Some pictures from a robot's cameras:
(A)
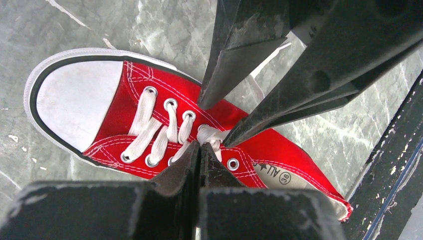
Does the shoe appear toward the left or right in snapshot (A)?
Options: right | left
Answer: left
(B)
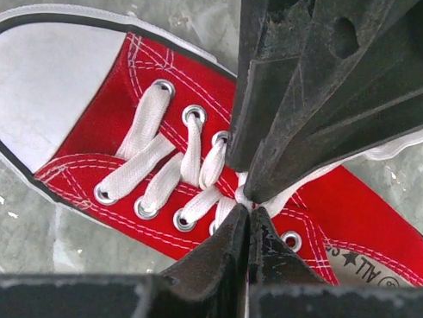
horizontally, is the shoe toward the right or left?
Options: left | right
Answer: left
